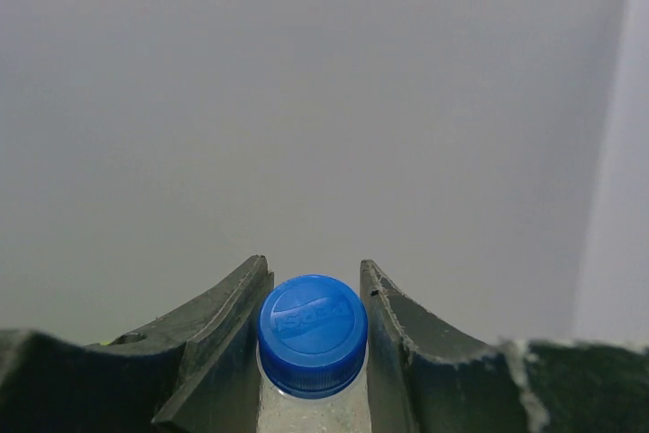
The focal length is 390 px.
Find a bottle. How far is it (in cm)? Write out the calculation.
Position in the image: (312, 319)
Opposite edges: (258, 354), (365, 354)
Size in the image = 365 − 258 = 107 px
True size ≈ 2.9 cm
Depth = focal length × true size ÷ size in the image = 390 × 2.9 ÷ 107 = 10.6 cm
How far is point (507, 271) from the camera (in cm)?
83.2
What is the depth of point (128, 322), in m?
0.62
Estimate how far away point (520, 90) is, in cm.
72.8
